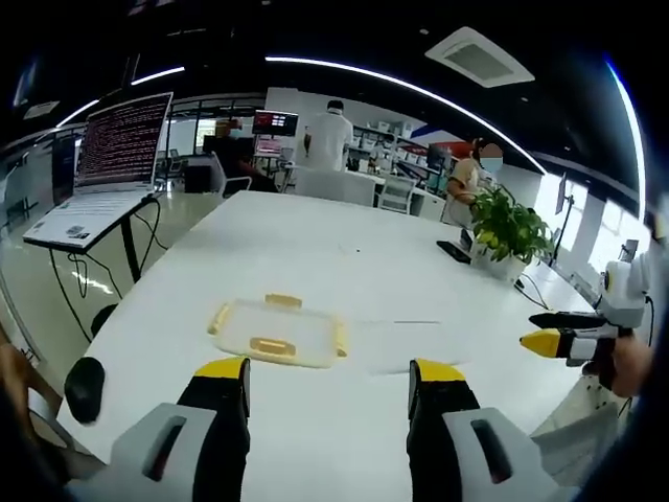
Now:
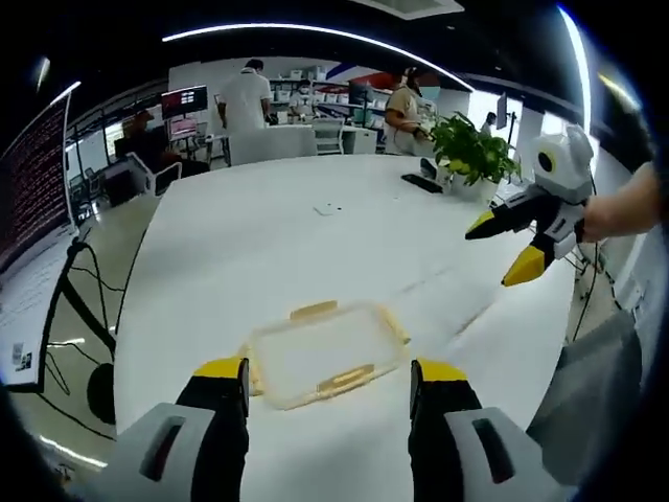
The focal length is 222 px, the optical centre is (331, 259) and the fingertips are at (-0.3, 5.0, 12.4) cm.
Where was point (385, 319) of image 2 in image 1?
[333, 331]
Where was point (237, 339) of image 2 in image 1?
[223, 298]
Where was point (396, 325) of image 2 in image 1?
[339, 339]
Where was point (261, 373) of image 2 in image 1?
[223, 322]
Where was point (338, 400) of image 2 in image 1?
[261, 363]
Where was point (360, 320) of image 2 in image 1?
[312, 324]
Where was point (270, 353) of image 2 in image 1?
[238, 317]
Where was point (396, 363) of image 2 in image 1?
[322, 364]
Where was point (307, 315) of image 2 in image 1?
[277, 303]
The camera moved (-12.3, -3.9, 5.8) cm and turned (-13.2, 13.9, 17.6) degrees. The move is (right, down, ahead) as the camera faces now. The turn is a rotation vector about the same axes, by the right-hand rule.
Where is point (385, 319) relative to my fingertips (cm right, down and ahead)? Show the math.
Match in image 1: (333, 331)
Lens distortion: small
With the camera's turn undone = (333, 331) rotated by (13.2, -13.9, -17.6) degrees = (294, 283)
Disparity in x = 294 − 385 = -91 px
Pixels from centre = 294 − 331 = -37 px
Depth = (focal length × move right − pixels from centre × move ahead) / disparity = (222 × (-12.3) − (-37) × 5.8) / (-91) = (-2730.6 − (-214.6)) / (-91) = -2516 / (-91) = 27.6 cm
Right of the camera ≈ 7.0 cm
Down from the camera ≈ 7.9 cm
Offset = (right, down, depth) − fingertips = (7.0, 7.9, 27.6) − (-0.3, 5.0, 12.4) = (7.3, 2.9, 15.2) cm
Between the fingers? no
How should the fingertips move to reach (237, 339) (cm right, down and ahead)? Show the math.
Match in image 1: (223, 298)
Lens distortion: noticeable, but triangulation still works here
With the camera's turn undone = (223, 298) rotated by (13.2, -13.9, -17.6) degrees = (164, 292)
Disparity in x = 164 − 237 = -73 px
Pixels from centre = 164 − 331 = -167 px
Depth = (focal length × move right − pixels from centre × move ahead) / disparity = (222 × (-12.3) − (-167) × 5.8) / (-73) = (-2730.6 − (-968.6)) / (-73) = -1762 / (-73) = 24.1 cm
Right of the camera ≈ -11.4 cm
Down from the camera ≈ 9.8 cm
Offset = (right, down, depth) − fingertips = (-11.4, 9.8, 24.1) − (-0.3, 5.0, 12.4) = (-11.1, 4.8, 11.7) cm
Between the fingers? no
